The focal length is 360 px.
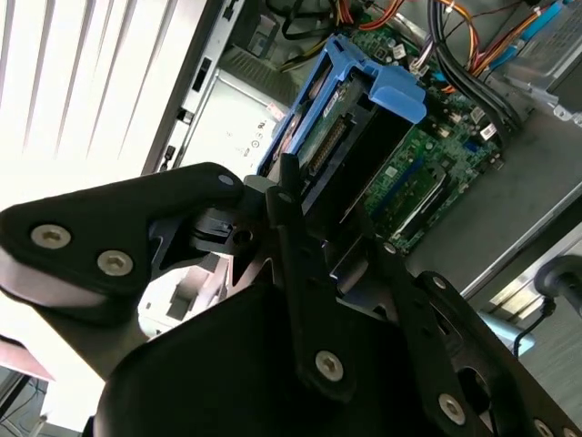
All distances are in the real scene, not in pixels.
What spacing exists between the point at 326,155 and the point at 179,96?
18.9 centimetres

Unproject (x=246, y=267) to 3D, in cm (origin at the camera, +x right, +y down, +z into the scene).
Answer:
(-1.3, 1.6, 11.1)

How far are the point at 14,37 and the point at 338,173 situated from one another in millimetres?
480

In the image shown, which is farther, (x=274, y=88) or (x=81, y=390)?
(x=274, y=88)

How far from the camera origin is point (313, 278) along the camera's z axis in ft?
0.277

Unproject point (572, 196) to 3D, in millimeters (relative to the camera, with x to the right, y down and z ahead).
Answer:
(245, -18, 309)

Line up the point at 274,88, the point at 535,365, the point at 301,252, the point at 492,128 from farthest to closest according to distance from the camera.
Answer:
the point at 535,365 > the point at 492,128 > the point at 274,88 > the point at 301,252

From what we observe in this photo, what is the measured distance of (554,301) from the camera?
22.81 inches

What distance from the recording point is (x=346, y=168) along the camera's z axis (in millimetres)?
129

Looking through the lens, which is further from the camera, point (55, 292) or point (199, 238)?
point (199, 238)

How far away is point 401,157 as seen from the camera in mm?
456

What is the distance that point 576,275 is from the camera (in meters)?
0.545

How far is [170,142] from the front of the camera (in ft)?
0.975

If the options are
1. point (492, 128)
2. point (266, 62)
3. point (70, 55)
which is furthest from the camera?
point (70, 55)

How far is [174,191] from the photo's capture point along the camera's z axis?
9.5 cm

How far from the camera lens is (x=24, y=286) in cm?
6.4

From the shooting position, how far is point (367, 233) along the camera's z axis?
0.129m

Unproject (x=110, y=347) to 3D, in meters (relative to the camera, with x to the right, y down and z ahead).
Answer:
(-0.033, 0.024, 0.066)

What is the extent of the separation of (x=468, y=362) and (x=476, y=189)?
1.357ft

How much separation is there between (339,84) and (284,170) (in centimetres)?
4.0

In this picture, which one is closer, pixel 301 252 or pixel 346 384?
pixel 346 384

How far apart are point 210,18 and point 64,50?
10.92 inches

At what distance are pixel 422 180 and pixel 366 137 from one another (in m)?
0.327
